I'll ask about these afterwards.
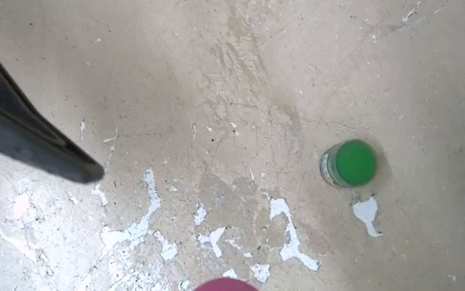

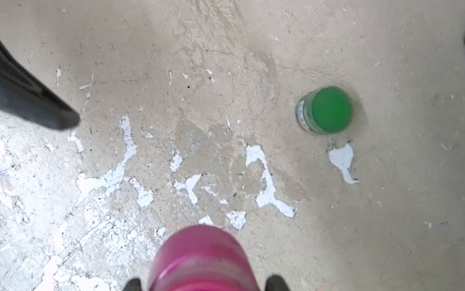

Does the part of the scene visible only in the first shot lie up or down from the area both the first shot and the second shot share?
up

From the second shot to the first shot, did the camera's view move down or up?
up

